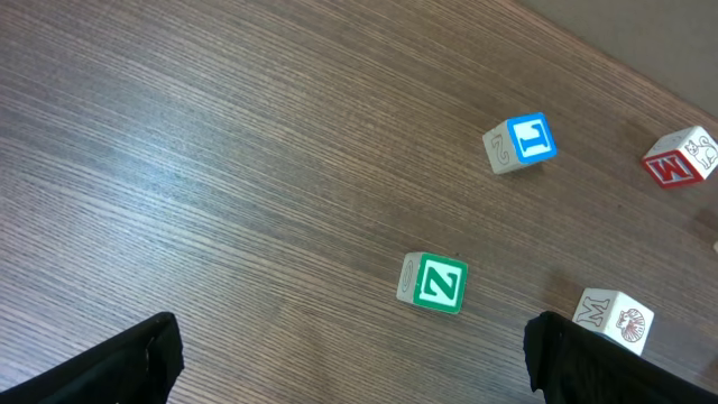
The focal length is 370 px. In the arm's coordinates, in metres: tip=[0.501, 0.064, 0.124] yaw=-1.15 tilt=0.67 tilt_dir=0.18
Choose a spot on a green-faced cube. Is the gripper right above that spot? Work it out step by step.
Green-faced cube: at (432, 281)
Spot straight below the gripper: (318, 298)
Gap right in the image ~ 0.062 m
Gap up in the image ~ 0.011 m
Image right, in the arm's axes = (cos(yaw), sin(yaw)) = (cos(-1.15), sin(-1.15)) = (0.408, -0.913)
Image up, in the arm's axes = (-sin(yaw), cos(yaw)) = (0.913, 0.408)
Move = gap right * image right + gap up * image up = 0.062 * (0.408, -0.913) + 0.011 * (0.913, 0.408) = (0.035, -0.052) m
Target = tip + move = (0.501, 0.064) + (0.035, -0.052) = (0.536, 0.012) m
Length of the move = sqrt(0.035**2 + (-0.052)**2) = 0.063 m
Lined up (within 0.02 m)? 0.063 >= 0.02, so no
